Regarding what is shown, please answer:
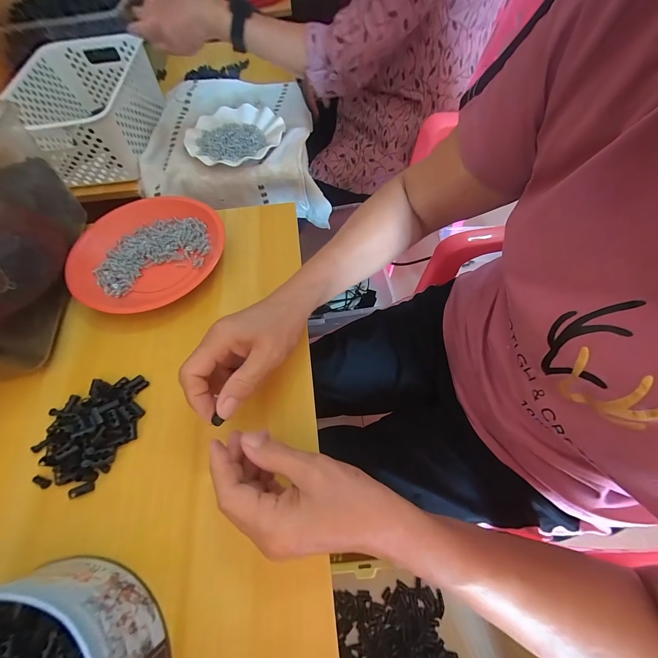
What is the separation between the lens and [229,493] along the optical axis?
0.627ft

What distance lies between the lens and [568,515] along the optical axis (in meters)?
0.325

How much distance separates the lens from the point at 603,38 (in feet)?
0.502

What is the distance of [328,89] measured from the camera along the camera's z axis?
0.503 metres

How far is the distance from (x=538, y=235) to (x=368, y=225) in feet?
0.541

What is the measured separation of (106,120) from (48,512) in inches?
20.81

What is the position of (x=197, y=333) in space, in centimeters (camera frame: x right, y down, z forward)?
(-16.1, 0.5, 34.6)

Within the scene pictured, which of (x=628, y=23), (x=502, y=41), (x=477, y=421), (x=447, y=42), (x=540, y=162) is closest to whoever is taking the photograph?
(x=628, y=23)

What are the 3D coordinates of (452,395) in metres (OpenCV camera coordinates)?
(0.179, 0.097, 0.410)

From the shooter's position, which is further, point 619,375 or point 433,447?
point 433,447

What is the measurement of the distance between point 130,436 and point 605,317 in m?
0.406

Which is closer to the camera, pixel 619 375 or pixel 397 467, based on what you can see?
pixel 619 375

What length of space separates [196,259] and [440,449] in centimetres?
41.8

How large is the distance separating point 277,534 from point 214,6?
69.5 cm

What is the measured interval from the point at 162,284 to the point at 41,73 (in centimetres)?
58.0

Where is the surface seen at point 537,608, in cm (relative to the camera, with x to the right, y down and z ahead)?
(13.7, 18.3, 18.5)

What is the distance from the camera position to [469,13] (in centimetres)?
49.9

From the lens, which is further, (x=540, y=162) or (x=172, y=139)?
(x=172, y=139)

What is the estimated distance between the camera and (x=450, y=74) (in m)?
0.561

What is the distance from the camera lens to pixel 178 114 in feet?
1.966

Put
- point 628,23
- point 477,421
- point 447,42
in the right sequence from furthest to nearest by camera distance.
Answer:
1. point 447,42
2. point 477,421
3. point 628,23

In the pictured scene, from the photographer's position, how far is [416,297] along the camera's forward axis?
507mm

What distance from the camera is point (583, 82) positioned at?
0.167m
